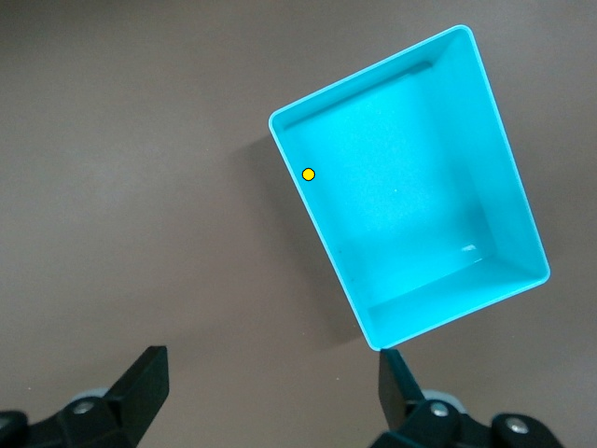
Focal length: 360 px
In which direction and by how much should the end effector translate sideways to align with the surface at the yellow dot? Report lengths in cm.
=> Right 2.5cm
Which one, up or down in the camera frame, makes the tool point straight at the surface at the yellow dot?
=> Up
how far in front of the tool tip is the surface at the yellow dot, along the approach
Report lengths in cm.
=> 35.8cm
